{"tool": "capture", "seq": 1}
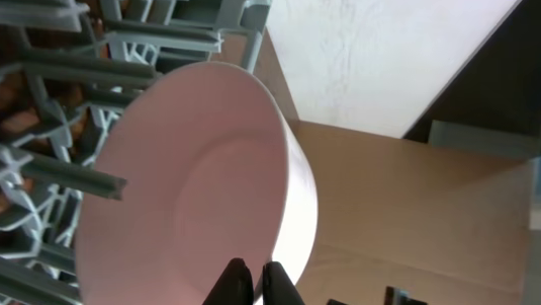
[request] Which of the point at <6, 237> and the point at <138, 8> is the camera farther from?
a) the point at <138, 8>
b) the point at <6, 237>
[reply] a
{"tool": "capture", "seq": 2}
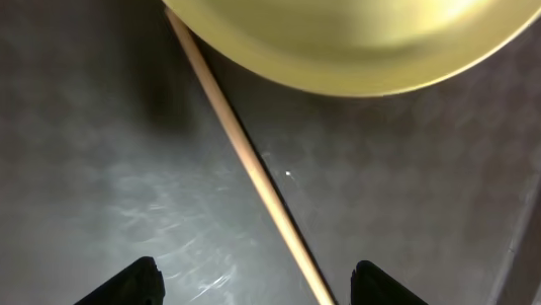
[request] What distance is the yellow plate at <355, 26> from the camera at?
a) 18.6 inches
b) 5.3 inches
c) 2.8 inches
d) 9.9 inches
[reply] b
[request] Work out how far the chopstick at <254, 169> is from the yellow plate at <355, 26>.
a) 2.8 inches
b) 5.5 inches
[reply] a
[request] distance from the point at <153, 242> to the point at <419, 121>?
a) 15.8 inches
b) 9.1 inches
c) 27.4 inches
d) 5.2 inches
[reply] d
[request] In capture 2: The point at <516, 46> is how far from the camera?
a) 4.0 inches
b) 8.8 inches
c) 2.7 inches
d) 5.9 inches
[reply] d
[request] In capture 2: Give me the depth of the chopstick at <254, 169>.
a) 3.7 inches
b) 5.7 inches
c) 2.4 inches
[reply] b
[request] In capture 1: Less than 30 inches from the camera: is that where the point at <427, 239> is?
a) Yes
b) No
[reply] b
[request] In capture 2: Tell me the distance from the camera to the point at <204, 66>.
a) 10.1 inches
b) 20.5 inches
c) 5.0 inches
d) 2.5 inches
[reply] c
